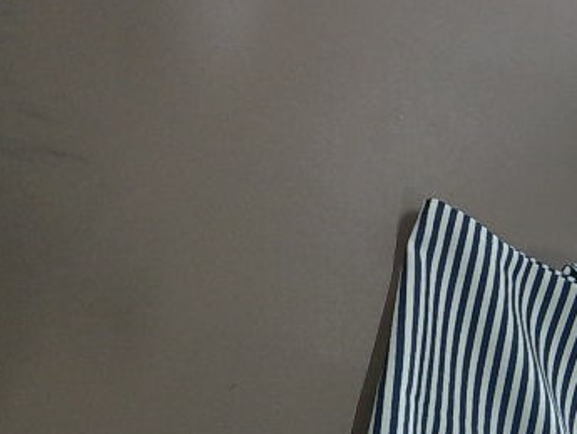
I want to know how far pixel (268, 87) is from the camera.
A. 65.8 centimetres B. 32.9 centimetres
B
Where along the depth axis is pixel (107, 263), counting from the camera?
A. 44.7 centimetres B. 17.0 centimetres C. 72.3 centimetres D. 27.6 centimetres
D
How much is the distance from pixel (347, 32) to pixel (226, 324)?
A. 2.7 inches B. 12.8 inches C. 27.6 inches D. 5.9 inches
D
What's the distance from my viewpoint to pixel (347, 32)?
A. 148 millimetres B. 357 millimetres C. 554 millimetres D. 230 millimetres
B
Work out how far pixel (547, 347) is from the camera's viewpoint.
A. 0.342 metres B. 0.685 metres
A
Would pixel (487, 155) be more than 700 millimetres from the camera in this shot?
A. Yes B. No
B
